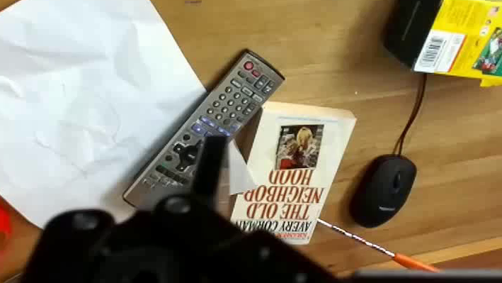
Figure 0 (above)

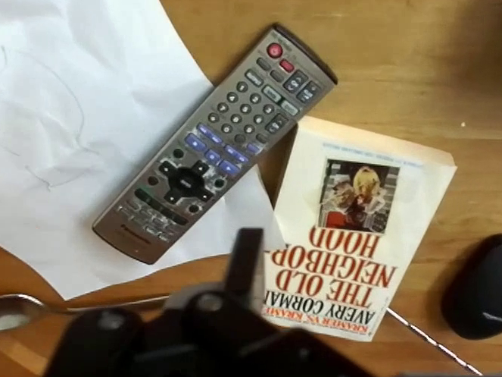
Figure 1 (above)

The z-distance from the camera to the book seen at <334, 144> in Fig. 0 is 54.8 cm.
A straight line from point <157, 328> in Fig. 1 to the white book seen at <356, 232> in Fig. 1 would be 27.9 cm long.
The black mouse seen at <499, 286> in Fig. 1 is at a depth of 39.0 cm.
